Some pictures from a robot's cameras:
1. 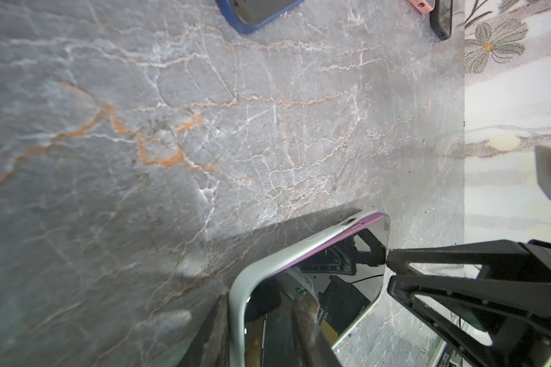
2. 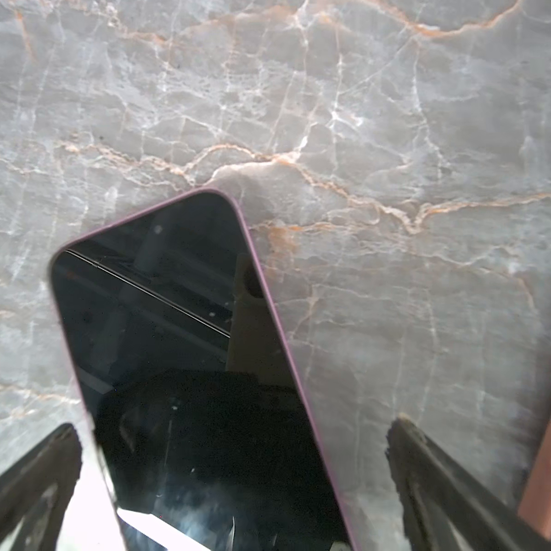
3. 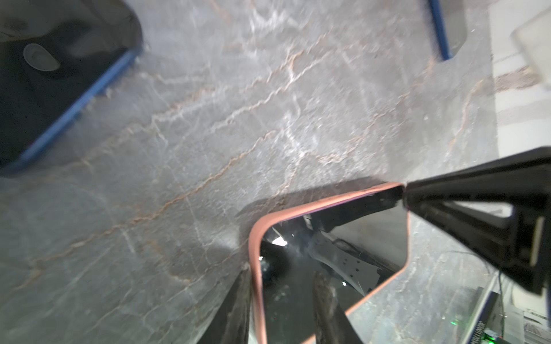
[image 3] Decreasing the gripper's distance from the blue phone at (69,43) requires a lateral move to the left.
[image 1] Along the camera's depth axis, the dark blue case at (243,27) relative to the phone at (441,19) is closer.
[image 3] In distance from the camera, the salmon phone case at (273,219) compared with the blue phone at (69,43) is farther.
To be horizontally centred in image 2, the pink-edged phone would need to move right.
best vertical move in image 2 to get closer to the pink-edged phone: up
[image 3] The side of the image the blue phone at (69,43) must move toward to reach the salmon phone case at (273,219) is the right.
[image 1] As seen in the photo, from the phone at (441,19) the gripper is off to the left.
